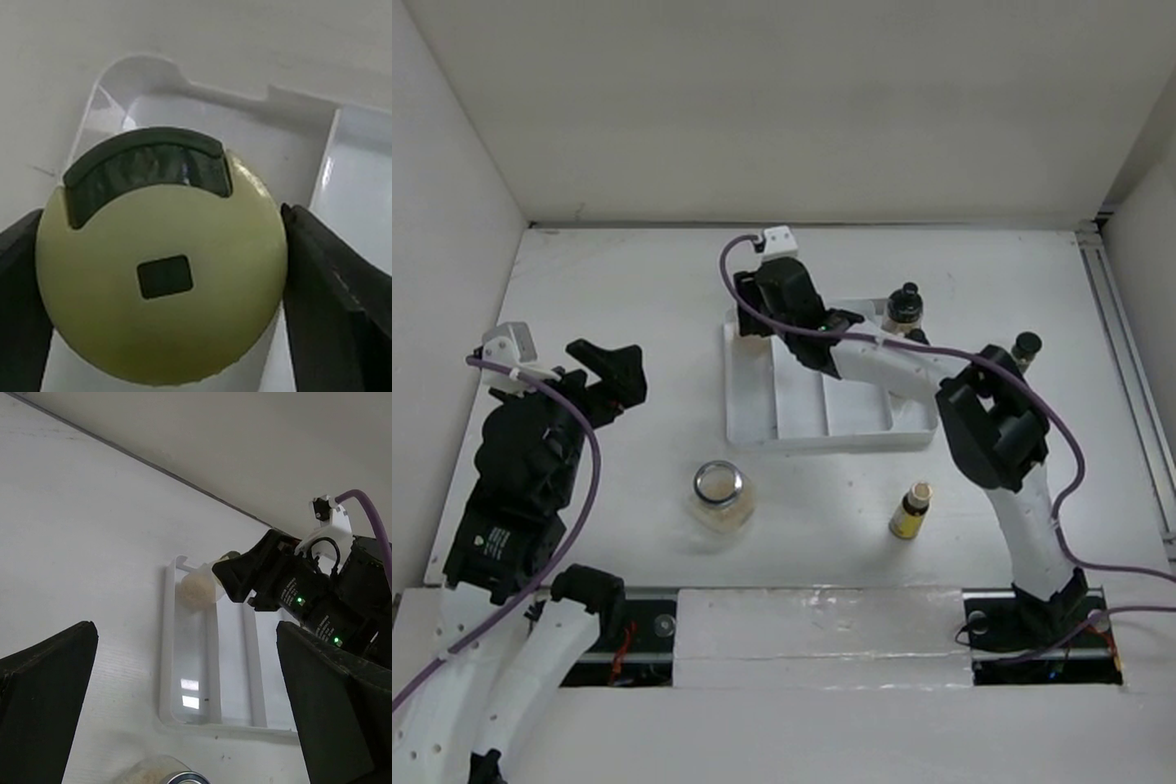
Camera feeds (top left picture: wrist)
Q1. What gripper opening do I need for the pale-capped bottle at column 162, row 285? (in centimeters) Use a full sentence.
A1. The width of the pale-capped bottle at column 162, row 285 is 5cm.

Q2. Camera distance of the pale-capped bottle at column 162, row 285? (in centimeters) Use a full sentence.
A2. The pale-capped bottle at column 162, row 285 has a depth from the camera of 12cm.

